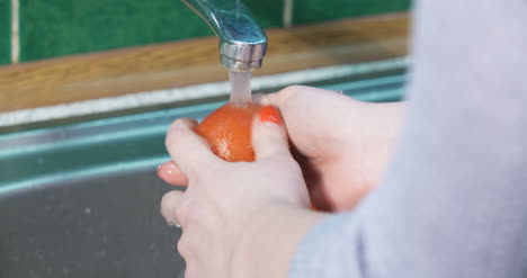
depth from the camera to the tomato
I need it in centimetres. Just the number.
91.6

